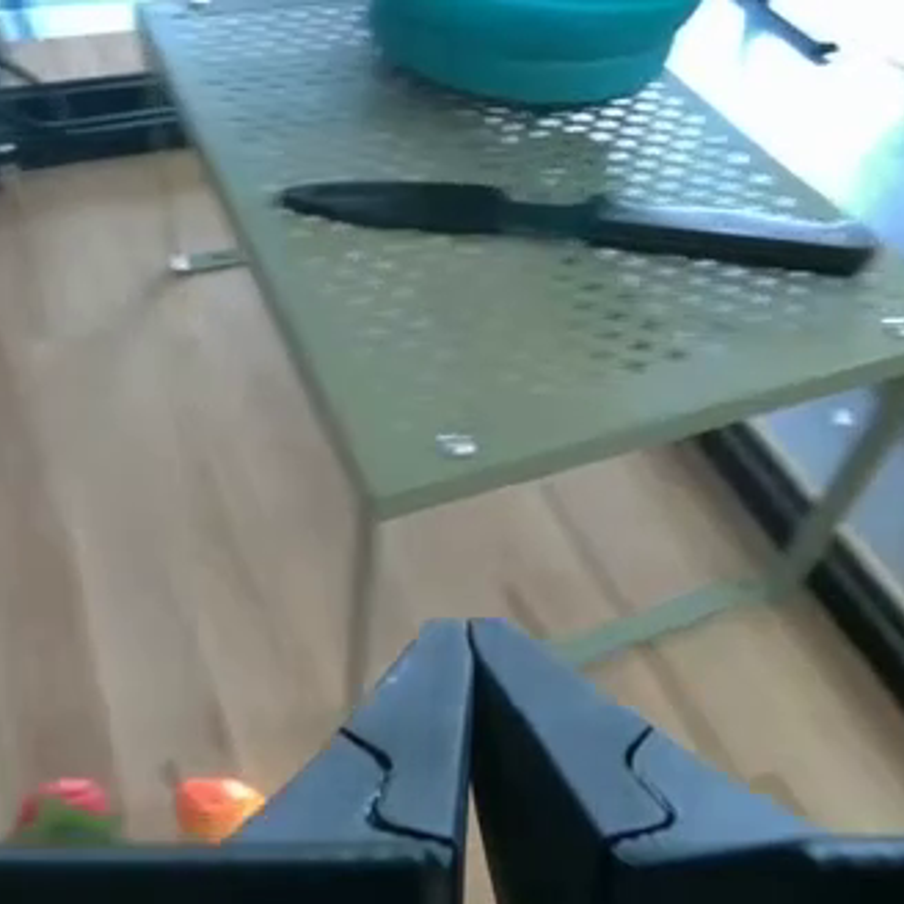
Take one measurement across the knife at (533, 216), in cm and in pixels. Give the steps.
Physical size ≈ 21.5 cm
Edges: (285, 191), (875, 251)
Size in the image = √((875 − 285)² + (251 − 191)²) = 593 px
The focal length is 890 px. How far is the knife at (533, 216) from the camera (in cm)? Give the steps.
Depth = focal length × physical size ÷ size in the image = 890 × 21.5 ÷ 593 = 32.3 cm
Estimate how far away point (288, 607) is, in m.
0.393
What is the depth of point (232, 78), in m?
0.382
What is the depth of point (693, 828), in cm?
5.9
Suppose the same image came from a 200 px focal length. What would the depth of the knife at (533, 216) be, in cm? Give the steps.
Depth = focal length × physical size ÷ size in the image = 200 × 21.5 ÷ 593 = 7.3 cm
